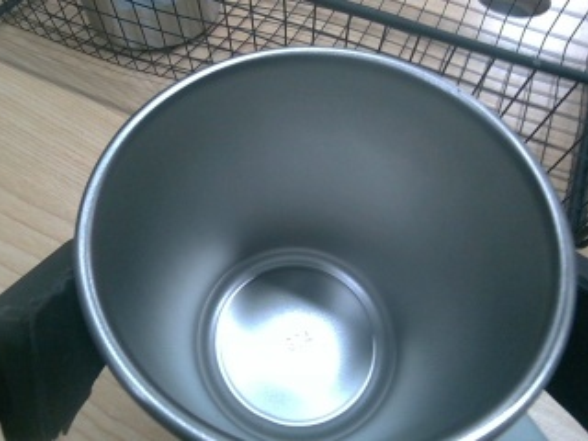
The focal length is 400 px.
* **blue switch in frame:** no
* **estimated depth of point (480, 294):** 82 mm
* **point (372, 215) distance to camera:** 101 mm
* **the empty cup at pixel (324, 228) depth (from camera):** 110 mm
